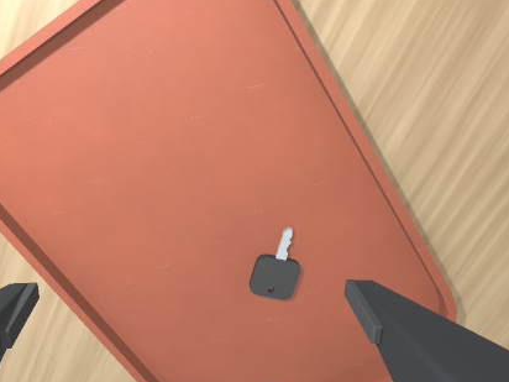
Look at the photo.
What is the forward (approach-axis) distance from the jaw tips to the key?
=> Approximately 4.6 inches
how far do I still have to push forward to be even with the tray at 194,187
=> Approximately 4.7 inches
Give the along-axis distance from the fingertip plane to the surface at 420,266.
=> Approximately 4.6 inches
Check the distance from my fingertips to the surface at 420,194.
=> Approximately 7.0 inches
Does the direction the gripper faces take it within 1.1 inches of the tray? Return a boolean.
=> True
